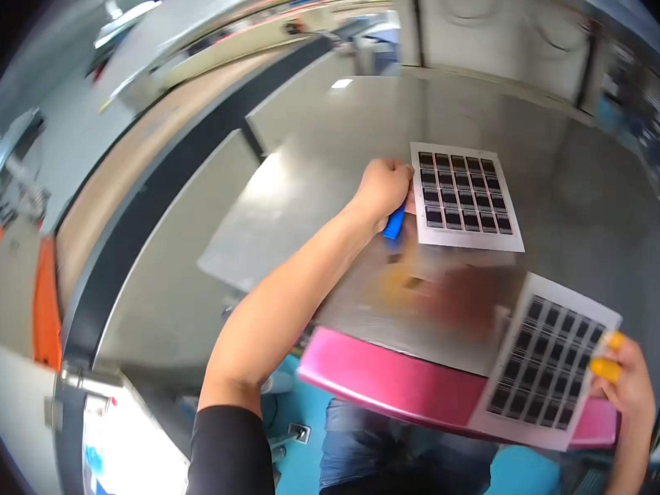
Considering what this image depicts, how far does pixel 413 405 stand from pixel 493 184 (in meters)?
0.324

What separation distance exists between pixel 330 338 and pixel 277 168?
1.234ft

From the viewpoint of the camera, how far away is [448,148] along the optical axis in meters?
0.347

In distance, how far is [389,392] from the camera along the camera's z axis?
9.58 inches

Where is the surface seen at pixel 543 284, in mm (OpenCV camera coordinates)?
(229, 37, 198)

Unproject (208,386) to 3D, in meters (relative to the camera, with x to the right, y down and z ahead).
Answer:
(-0.130, 0.143, 0.213)

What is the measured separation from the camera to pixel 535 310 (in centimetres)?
19.8

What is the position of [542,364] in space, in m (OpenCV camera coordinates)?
(0.232, 0.127, 0.180)

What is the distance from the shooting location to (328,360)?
0.274 meters

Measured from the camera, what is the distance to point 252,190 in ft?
1.519

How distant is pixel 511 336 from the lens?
0.670ft

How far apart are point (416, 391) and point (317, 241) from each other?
199 millimetres

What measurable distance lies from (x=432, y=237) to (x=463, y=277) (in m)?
0.067

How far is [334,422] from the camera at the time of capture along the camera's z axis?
49.0cm

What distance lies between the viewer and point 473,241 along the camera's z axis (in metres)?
0.275

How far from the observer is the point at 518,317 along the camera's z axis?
20.5 cm
